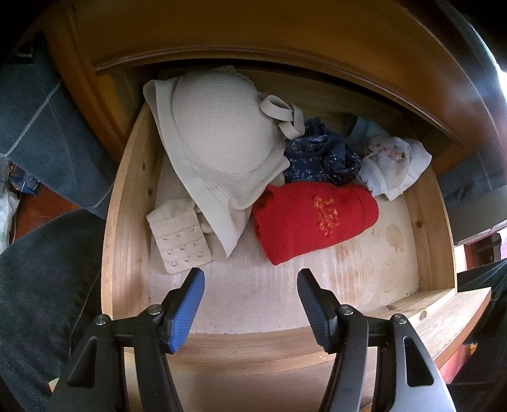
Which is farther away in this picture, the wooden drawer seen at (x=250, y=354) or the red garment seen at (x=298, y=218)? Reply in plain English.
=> Comparing the wooden drawer seen at (x=250, y=354) with the red garment seen at (x=298, y=218), the object at greater depth is the red garment.
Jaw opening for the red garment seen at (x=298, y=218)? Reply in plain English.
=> Side to side, the width of the red garment seen at (x=298, y=218) is about 58 mm.
